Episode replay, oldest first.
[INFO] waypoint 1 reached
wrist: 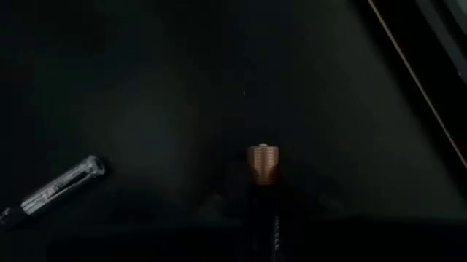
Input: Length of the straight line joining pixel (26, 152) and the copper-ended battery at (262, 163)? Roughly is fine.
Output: About 10 centimeters.
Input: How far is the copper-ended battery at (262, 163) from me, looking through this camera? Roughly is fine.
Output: It's 10 centimeters away.
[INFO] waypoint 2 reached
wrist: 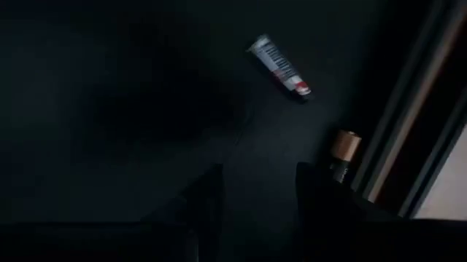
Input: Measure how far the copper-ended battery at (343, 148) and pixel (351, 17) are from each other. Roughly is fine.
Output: Roughly 7 centimeters.
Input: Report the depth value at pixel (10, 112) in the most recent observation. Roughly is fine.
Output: I'd estimate 10 centimeters.
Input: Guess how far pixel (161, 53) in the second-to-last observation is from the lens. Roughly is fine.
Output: 11 centimeters from the camera.
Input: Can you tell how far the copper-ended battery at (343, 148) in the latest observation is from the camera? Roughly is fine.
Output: About 14 centimeters from the camera.
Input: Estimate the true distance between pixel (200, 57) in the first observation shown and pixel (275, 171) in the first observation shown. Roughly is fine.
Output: Just about 6 centimeters.
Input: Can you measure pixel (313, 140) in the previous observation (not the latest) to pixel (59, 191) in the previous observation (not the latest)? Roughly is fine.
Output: Estimated: 11 centimeters.
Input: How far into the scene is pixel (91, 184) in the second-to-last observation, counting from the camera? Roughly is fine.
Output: 10 centimeters or so.
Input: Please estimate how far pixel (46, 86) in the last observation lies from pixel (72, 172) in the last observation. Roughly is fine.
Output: Straight line: 4 centimeters.
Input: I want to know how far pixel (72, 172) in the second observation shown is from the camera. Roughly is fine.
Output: Close to 12 centimeters.
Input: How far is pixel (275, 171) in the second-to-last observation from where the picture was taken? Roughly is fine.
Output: Estimated at 9 centimeters.
